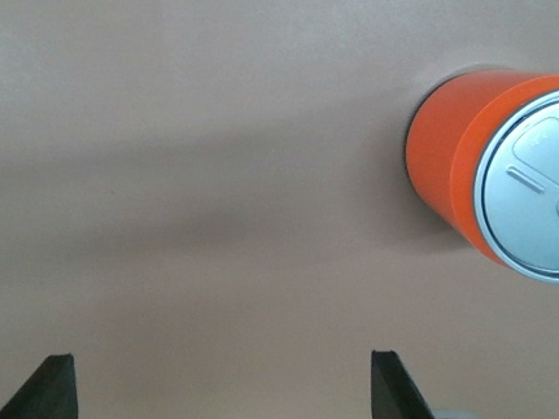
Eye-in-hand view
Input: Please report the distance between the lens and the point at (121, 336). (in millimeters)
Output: About 691mm.
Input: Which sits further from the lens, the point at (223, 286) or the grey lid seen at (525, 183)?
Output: The more distant is the point at (223, 286).
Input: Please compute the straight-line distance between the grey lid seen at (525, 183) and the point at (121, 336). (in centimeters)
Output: Somewhere around 53.8cm.
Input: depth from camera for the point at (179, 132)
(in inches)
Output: About 23.9in.
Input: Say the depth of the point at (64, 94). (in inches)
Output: It's 23.3in away.
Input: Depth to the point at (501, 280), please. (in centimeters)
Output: Maybe 65.6cm.
